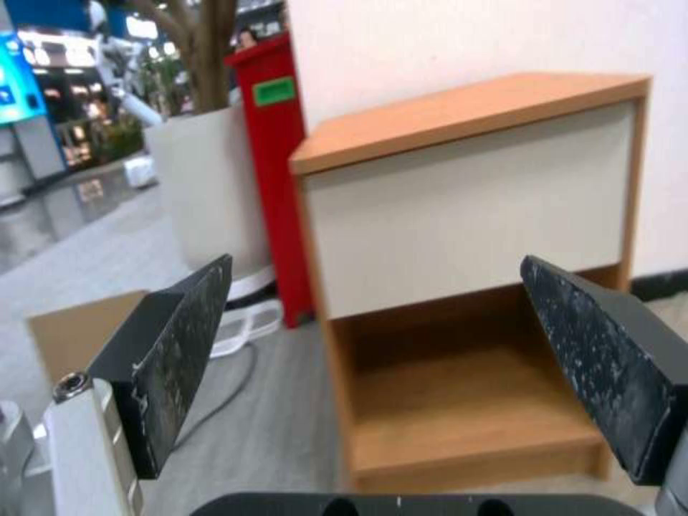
depth of the spot at pixel (595, 131) - 375 millimeters.
depth of the spot at pixel (47, 67) - 4892 millimeters.
depth of the spot at pixel (621, 118) - 369 millimeters.
depth of the spot at pixel (81, 282) - 1735 millimeters.
depth of the spot at pixel (456, 324) - 773 millimeters.
